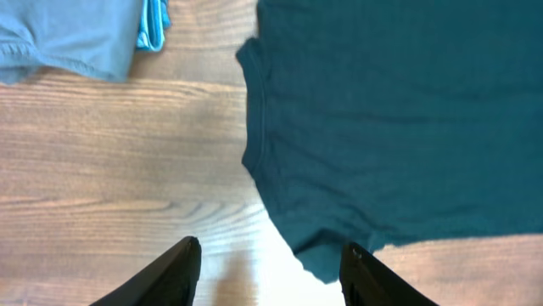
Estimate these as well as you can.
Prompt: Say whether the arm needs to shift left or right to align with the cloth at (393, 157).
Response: right

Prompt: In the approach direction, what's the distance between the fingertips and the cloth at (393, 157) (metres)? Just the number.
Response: 0.27

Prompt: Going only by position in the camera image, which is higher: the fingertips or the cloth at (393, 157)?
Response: the cloth at (393, 157)

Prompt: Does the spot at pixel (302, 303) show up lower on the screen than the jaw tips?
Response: yes

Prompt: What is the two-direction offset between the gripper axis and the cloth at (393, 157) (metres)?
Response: right: 0.17; down: 0.10

